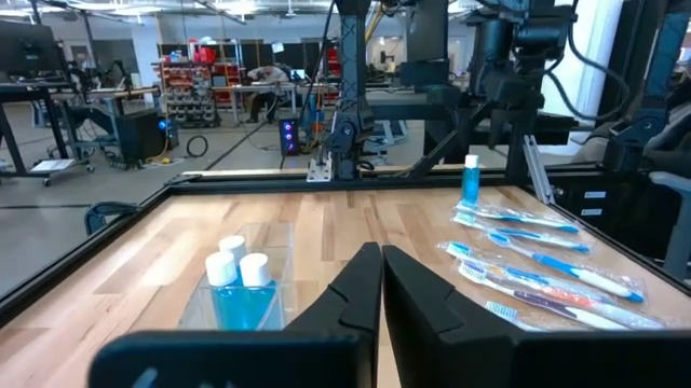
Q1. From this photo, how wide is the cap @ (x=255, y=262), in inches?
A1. 0.9 in

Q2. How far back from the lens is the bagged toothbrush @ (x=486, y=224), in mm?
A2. 570 mm

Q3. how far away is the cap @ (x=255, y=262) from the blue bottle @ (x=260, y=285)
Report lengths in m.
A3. 0.019 m

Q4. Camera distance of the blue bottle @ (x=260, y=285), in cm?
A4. 28.7 cm

